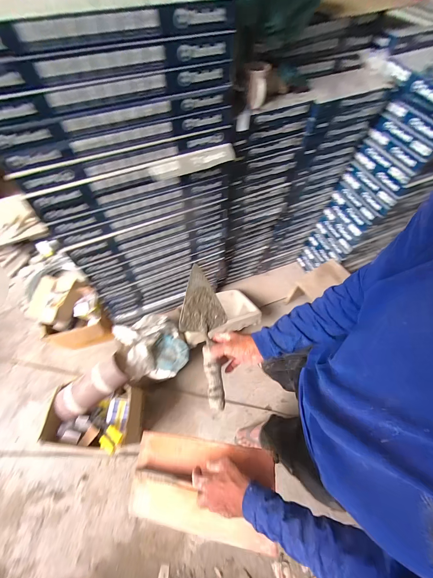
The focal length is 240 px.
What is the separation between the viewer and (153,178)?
73.9 centimetres

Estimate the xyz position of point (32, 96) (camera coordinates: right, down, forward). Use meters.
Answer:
(-0.392, -0.409, 0.501)

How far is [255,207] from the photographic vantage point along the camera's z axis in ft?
3.61

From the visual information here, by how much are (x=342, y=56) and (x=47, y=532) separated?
2.26 meters

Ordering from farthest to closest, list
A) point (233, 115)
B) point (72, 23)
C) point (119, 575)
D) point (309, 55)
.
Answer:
point (119, 575), point (309, 55), point (233, 115), point (72, 23)

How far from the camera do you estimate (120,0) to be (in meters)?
0.51

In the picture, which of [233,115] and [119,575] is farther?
[119,575]

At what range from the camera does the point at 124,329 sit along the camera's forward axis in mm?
1059

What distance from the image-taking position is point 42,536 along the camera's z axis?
100.5cm

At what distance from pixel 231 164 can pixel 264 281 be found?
38.51 inches

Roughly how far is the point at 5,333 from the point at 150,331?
1.08m

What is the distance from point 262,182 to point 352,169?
529 millimetres

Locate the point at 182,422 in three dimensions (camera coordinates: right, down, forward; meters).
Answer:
(-0.177, 0.683, 1.221)

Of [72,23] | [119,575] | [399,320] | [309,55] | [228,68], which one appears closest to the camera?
[399,320]

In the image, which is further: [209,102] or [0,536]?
[0,536]

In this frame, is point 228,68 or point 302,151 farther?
point 302,151

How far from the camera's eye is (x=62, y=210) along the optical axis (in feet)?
2.29

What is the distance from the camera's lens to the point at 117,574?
938 millimetres

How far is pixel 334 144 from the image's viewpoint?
1.03 meters

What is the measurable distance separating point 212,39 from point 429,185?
3.656 ft

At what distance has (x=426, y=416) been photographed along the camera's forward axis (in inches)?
7.97

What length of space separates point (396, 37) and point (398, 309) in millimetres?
1225

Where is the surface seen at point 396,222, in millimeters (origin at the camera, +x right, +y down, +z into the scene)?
(944, -350, 1296)
